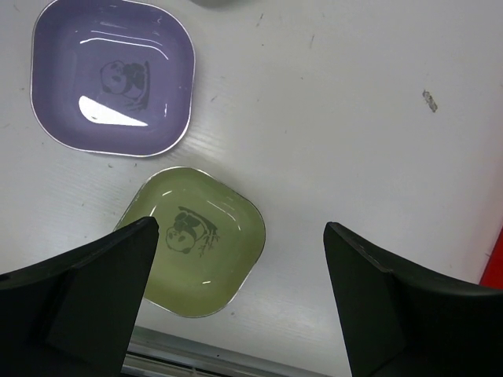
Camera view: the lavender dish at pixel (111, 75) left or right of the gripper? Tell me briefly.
Left for the lavender dish at pixel (111, 75).
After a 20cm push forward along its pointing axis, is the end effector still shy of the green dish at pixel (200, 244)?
No.
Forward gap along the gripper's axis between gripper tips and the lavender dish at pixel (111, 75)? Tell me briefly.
About 20.8cm along the axis.
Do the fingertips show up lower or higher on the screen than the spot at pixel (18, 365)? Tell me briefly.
The fingertips are higher in the image.
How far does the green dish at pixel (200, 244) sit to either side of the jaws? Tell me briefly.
Just about 5.2cm to the left.
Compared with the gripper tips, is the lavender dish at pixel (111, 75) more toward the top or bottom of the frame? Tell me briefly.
The lavender dish at pixel (111, 75) is nearer the top of the frame than the gripper tips.
